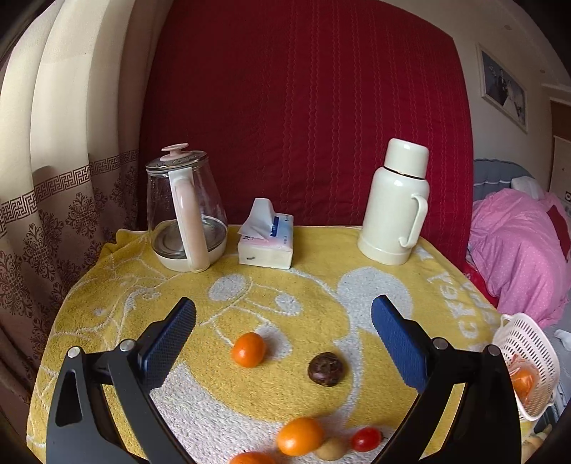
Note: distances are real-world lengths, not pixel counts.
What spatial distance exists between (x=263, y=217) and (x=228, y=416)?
34.4 centimetres

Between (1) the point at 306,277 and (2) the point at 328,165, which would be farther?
(2) the point at 328,165

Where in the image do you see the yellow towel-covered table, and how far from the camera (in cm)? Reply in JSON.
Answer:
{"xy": [321, 257], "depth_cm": 42.3}

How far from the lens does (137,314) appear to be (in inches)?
9.65

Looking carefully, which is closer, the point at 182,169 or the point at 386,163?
the point at 182,169

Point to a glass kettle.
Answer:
(184,211)

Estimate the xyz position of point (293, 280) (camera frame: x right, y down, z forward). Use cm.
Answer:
(1.7, 7.3, 35.4)

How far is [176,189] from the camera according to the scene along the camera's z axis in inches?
10.29

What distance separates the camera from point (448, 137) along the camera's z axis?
2.698ft

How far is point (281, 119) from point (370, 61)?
55.0 cm

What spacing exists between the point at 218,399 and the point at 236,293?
16.6cm

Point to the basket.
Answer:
(528,361)

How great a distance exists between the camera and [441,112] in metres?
0.792

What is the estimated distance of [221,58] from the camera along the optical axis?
0.701 metres

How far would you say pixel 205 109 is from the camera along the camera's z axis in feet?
2.512

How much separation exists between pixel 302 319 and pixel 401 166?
31.0cm

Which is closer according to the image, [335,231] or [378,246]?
[378,246]

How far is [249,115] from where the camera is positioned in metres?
0.786

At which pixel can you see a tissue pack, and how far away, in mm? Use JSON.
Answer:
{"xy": [266, 241], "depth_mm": 367}

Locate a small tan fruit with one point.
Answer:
(331, 448)

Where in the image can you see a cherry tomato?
(365, 438)

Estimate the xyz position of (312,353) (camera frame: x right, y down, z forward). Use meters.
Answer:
(0.036, 0.143, 0.239)

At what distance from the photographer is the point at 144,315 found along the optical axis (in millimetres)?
250
